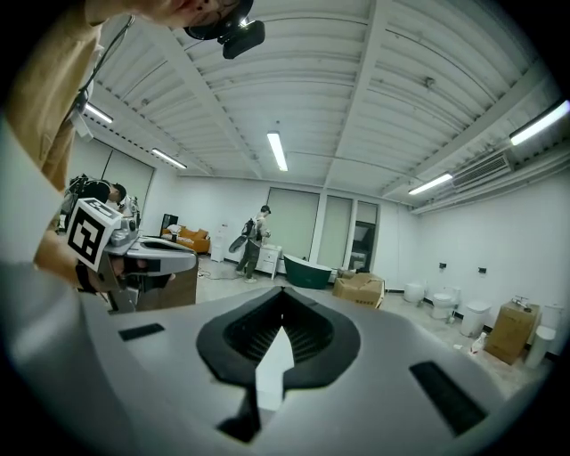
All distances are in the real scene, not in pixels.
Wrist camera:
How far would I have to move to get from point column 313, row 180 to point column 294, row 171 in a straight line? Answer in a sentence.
From point column 313, row 180 to point column 294, row 171 it is 0.61m.
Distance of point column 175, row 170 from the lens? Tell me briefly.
The depth of point column 175, row 170 is 4.25m.
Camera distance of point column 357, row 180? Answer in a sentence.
Relative to the camera, point column 357, row 180 sits at a depth of 3.15m.
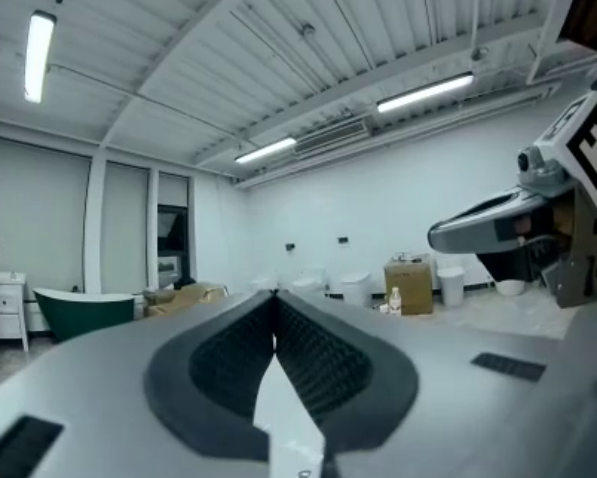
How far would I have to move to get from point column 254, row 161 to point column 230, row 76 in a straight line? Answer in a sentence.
From point column 254, row 161 to point column 230, row 76 it is 2.43m.
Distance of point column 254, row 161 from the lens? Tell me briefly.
The depth of point column 254, row 161 is 4.26m.
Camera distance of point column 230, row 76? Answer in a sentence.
Relative to the camera, point column 230, row 76 sits at a depth of 1.85m.
